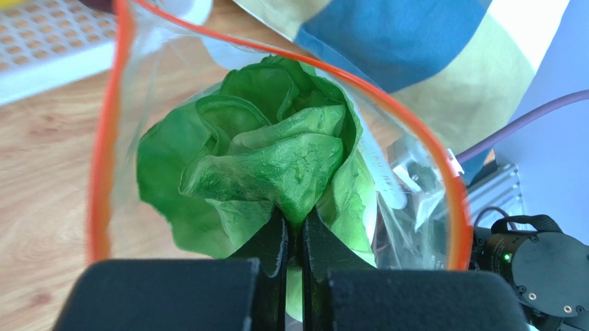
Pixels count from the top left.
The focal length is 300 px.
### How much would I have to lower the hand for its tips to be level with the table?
approximately 238mm

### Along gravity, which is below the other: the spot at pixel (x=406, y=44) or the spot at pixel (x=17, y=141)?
the spot at pixel (x=17, y=141)

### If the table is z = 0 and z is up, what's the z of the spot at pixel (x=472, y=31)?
approximately 147mm

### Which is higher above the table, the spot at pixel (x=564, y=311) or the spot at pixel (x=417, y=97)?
the spot at pixel (x=564, y=311)

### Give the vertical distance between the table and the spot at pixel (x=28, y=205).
approximately 0mm

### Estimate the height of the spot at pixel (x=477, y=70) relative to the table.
approximately 134mm

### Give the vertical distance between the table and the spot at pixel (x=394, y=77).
approximately 75mm

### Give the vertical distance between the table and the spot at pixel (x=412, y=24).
approximately 128mm

